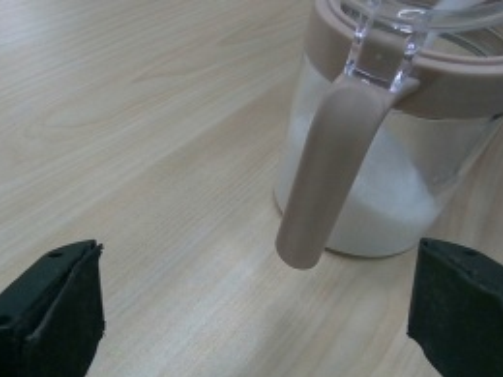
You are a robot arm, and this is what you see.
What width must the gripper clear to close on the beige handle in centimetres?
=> 1.7 cm
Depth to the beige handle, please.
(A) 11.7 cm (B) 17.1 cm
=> (A) 11.7 cm
